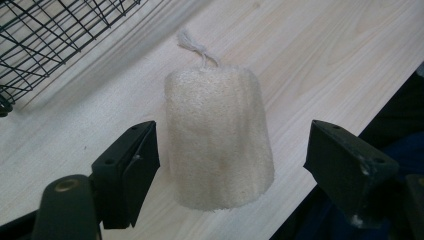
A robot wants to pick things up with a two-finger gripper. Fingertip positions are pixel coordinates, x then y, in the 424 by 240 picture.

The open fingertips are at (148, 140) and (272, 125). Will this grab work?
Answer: Yes

